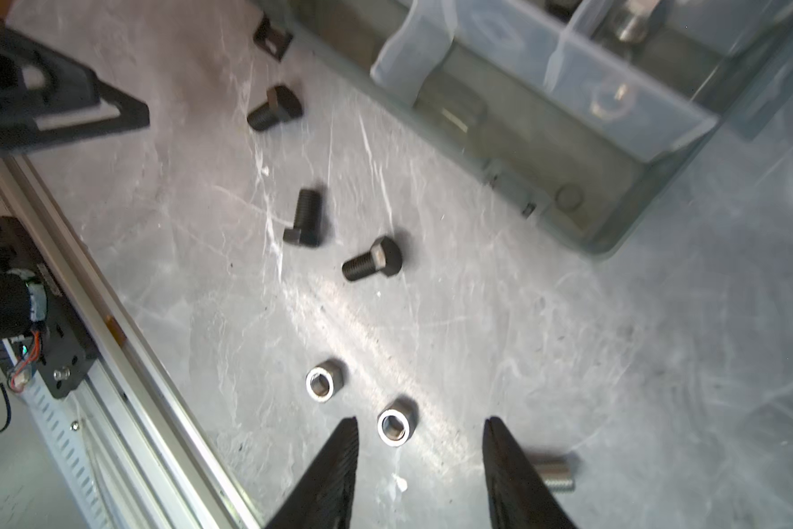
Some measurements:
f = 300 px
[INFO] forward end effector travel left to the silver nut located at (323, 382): 10.5 centimetres.
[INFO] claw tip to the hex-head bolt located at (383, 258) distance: 11.6 centimetres.
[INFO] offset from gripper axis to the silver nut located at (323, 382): Left: 7.1 centimetres, then down: 9.3 centimetres.
